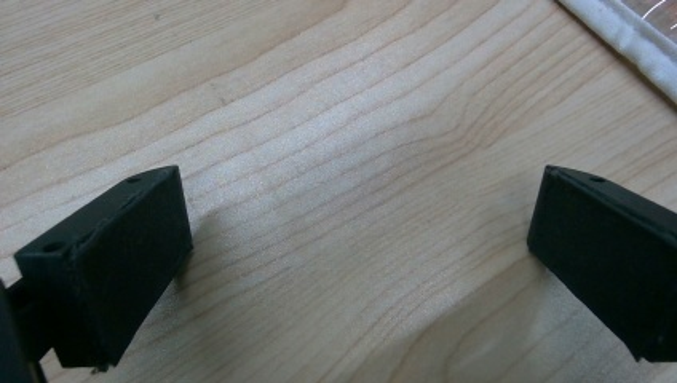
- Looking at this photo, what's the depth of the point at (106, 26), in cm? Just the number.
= 12.1
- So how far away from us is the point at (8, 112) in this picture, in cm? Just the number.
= 10.7
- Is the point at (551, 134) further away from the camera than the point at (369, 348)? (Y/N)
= Y
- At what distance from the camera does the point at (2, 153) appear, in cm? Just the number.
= 10.2
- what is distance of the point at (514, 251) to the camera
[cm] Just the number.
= 9.5
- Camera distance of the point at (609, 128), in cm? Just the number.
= 11.0
